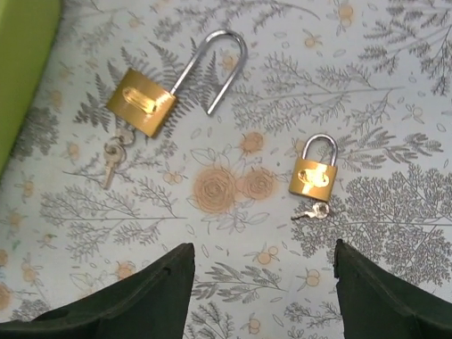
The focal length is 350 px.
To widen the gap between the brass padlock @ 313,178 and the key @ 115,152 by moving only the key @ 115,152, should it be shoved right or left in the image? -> Left
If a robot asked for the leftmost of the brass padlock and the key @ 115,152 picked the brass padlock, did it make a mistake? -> Yes
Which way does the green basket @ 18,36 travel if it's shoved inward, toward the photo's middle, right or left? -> Right
